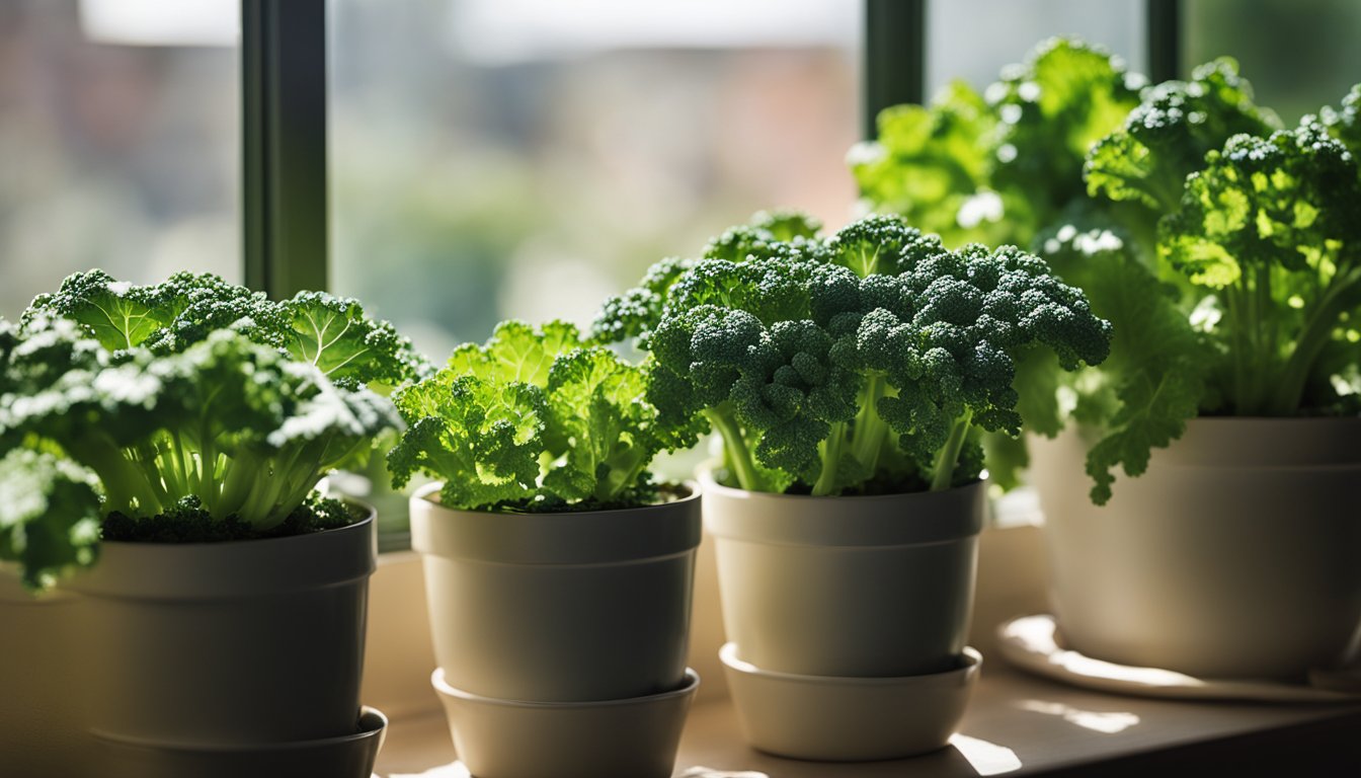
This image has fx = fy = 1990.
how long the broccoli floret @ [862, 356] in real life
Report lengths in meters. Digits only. 0.189
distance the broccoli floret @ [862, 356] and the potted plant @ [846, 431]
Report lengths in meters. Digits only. 0.104
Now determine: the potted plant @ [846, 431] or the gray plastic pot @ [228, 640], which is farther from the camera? potted plant
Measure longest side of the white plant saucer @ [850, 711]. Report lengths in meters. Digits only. 0.102
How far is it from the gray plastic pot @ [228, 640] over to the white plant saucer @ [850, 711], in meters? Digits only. 0.275
